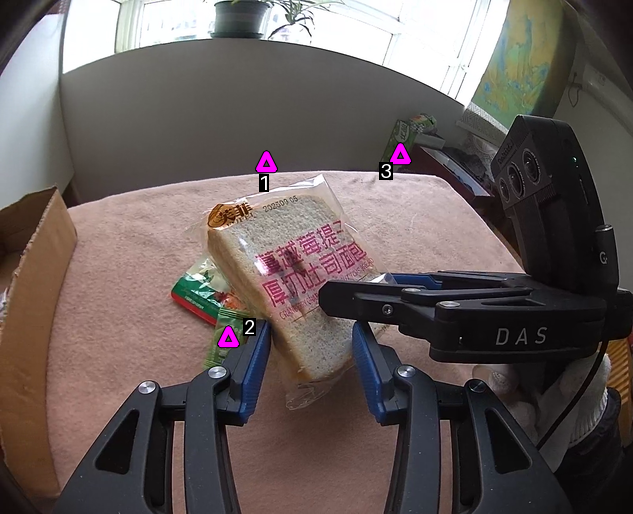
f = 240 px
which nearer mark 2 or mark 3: mark 2
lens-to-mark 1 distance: 716 mm
